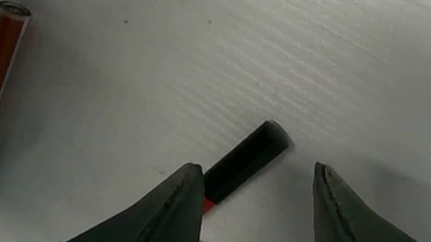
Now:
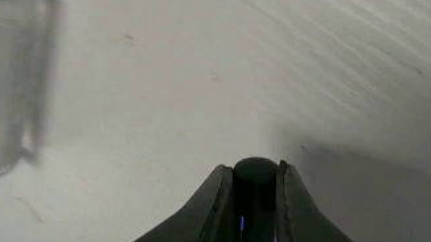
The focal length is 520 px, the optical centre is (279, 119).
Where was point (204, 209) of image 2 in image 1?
on the gripper
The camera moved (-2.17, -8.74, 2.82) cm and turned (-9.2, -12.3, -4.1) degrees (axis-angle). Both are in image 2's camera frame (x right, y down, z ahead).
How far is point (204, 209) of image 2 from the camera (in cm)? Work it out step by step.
In image 1: it moves with the camera, so can't triangulate
Depth ≈ 10.6 cm
